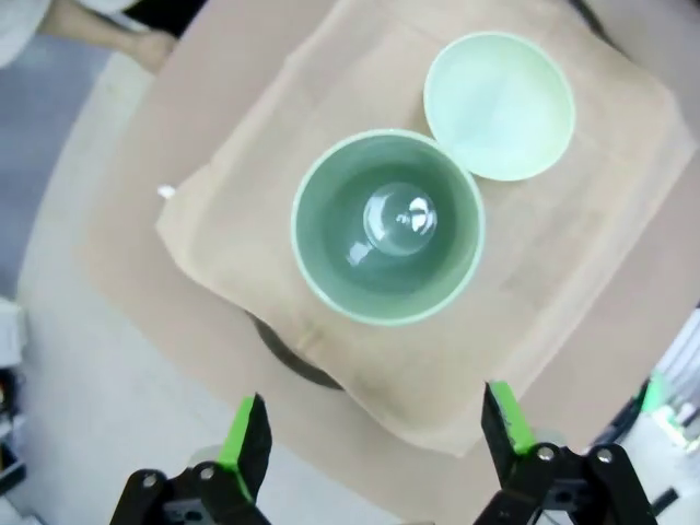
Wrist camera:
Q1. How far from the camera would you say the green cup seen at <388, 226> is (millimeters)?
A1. The depth is 313 mm.

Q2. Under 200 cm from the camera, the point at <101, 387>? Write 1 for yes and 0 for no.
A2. 1

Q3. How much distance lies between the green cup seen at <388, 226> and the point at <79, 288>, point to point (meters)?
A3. Roughly 1.643 m.

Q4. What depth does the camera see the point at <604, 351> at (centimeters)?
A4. Estimated at 32.3 cm.

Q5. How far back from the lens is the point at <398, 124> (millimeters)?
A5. The depth is 317 mm.

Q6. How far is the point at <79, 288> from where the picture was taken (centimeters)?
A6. I'd estimate 143.3 cm.

